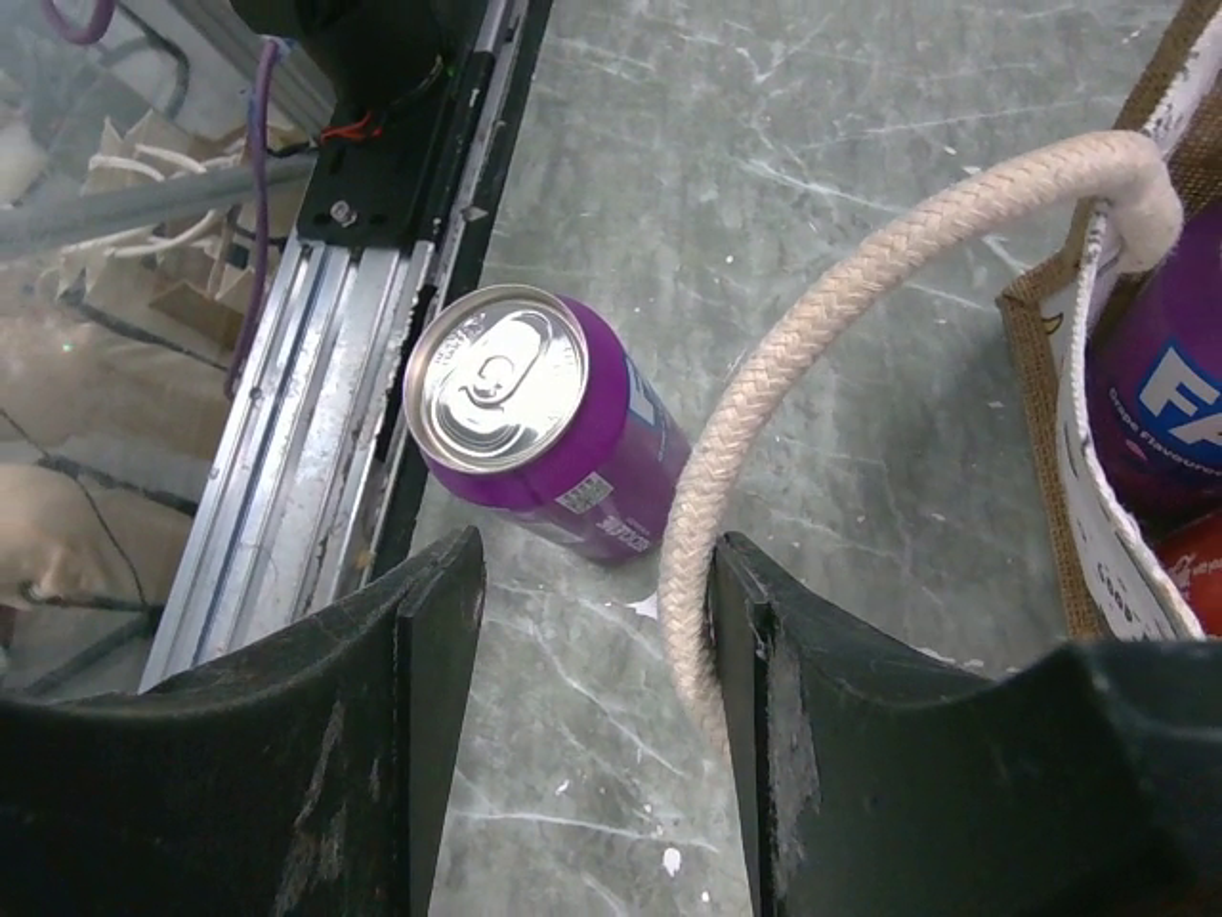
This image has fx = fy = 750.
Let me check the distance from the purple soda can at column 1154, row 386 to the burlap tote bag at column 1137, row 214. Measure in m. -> ~0.071 meters.
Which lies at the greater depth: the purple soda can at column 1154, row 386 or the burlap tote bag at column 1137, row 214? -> The purple soda can.
